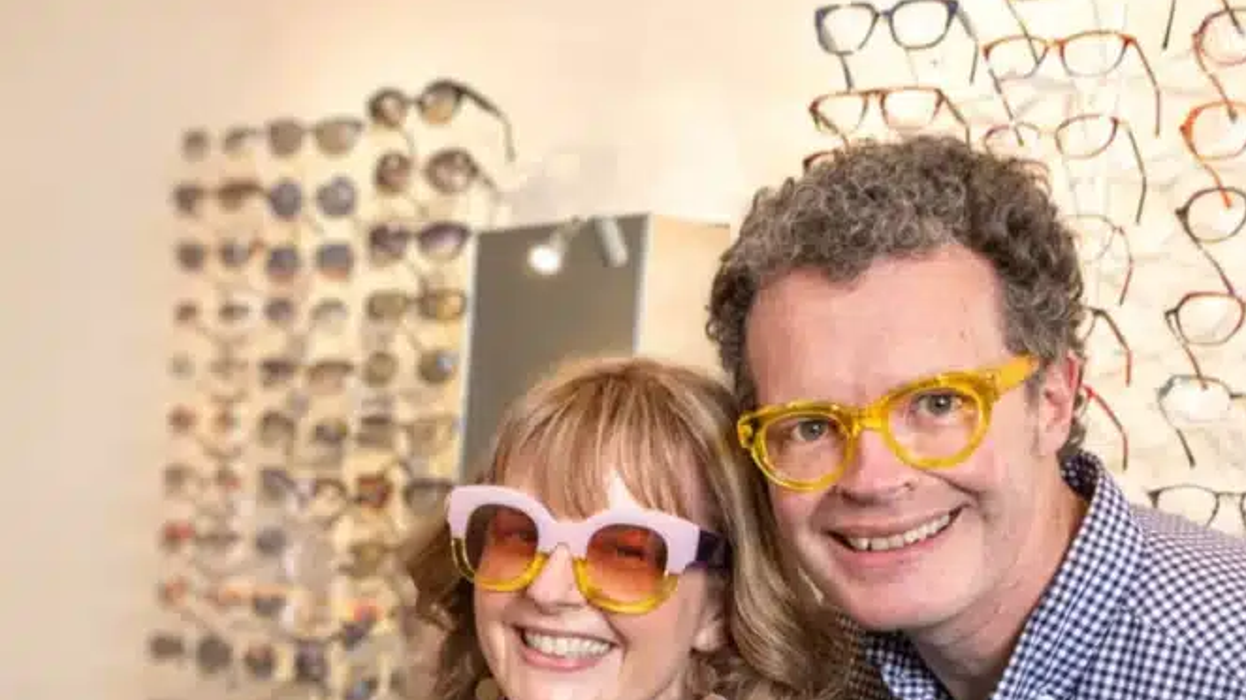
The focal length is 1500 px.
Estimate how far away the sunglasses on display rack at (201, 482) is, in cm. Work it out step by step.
Edge pixels: (163, 481), (240, 476)
Real size ~ 17.1 cm
Size in the image = sqrt((240 - 163)**2 + (481 - 476)**2) = 77 px
Depth = focal length * real size / size in the image = 1500 * 17.1 / 77 = 333.1 cm
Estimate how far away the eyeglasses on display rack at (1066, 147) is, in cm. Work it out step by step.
Edge pixels: (975, 138), (1145, 205)
Real size ~ 25.3 cm
Size in the image = sqrt((1145 - 975)**2 + (205 - 138)**2) = 183 px
Depth = focal length * real size / size in the image = 1500 * 25.3 / 183 = 207.4 cm
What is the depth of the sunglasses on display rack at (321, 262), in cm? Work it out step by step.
Edge pixels: (265, 265), (354, 259)
Real size ~ 18.5 cm
Size in the image = sqrt((354 - 265)**2 + (265 - 259)**2) = 89 px
Depth = focal length * real size / size in the image = 1500 * 18.5 / 89 = 311.8 cm
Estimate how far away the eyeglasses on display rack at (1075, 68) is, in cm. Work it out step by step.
Edge pixels: (981, 47), (1161, 105)
Real size ~ 26.6 cm
Size in the image = sqrt((1161 - 981)**2 + (105 - 47)**2) = 189 px
Depth = focal length * real size / size in the image = 1500 * 26.6 / 189 = 211.1 cm
